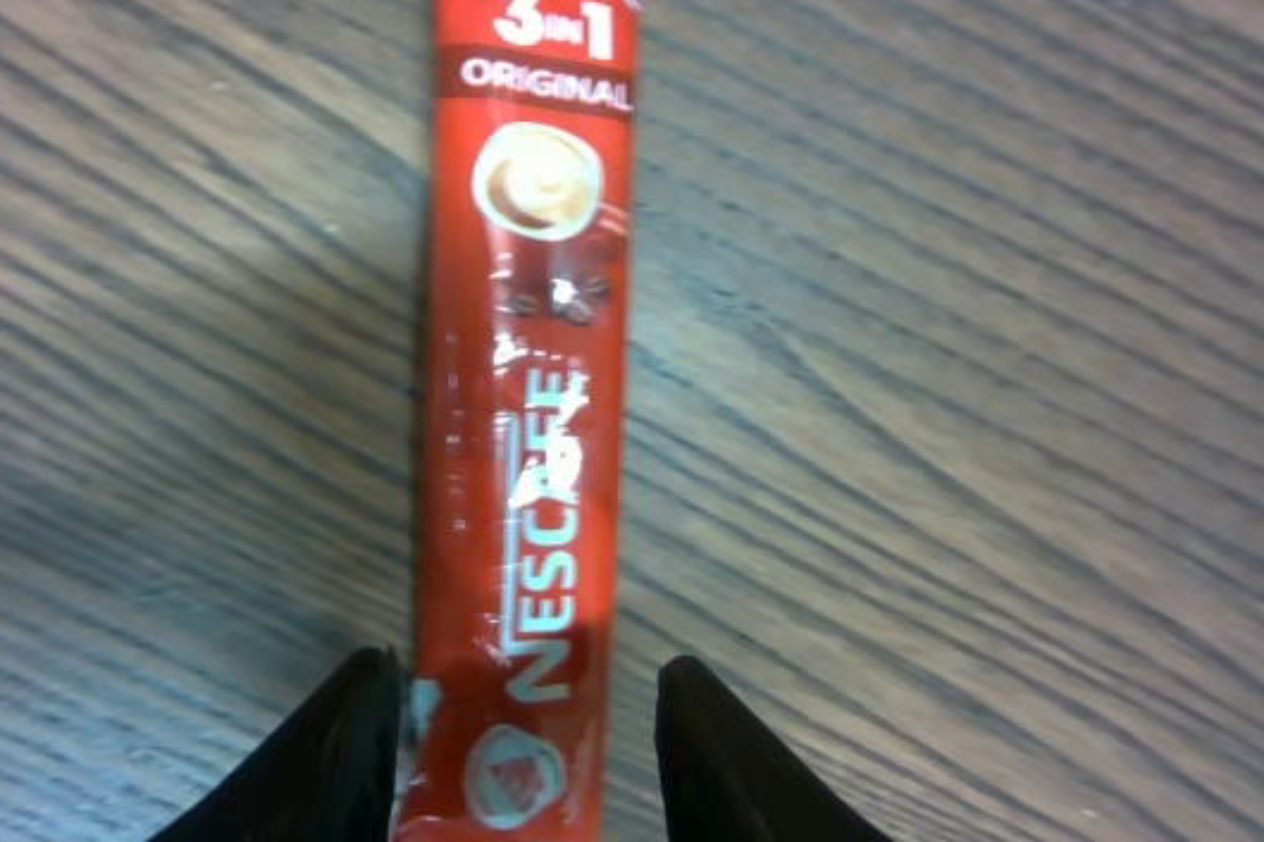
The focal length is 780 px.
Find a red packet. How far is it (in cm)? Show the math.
Position in the image: (533, 41)
Edges: (429, 408), (622, 416)
Size in pixels = √((622 − 429)² + (416 − 408)²) = 193 px
True size ≈ 2.7 cm
Distance = focal length × true size / size in pixels = 780 × 2.7 / 193 = 10.9 cm
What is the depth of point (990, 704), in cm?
13.1
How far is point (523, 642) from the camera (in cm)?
10.2
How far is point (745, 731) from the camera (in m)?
0.07
